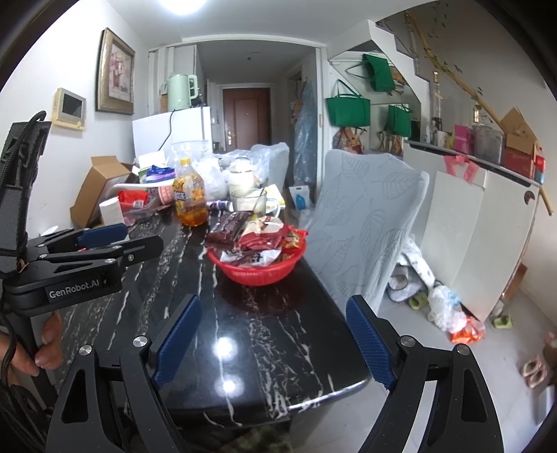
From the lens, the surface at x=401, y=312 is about 45.2 inches away.
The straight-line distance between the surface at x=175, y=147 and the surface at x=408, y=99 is 103.0 inches.
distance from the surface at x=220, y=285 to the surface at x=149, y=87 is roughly 76.8 inches
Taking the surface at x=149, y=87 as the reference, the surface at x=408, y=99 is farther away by 20.3 inches.
